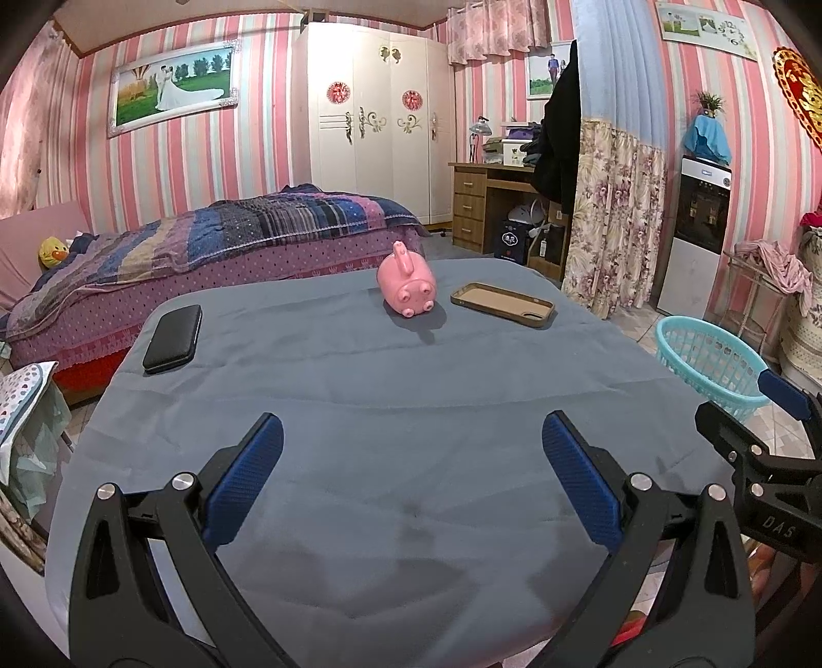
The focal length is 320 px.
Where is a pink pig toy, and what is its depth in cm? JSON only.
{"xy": [406, 281], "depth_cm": 40.8}
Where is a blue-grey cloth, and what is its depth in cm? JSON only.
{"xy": [412, 530], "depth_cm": 17.8}
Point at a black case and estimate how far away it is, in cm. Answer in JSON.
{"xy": [172, 346], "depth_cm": 33.8}
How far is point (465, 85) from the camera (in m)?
2.56
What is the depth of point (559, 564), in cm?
14.4
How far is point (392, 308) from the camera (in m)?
0.43
